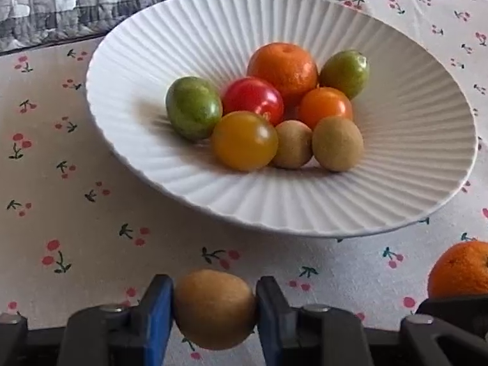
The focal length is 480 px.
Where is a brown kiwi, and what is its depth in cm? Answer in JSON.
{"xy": [214, 318], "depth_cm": 13.9}
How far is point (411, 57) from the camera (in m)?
0.288
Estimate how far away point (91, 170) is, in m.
0.246
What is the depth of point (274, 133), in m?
0.231
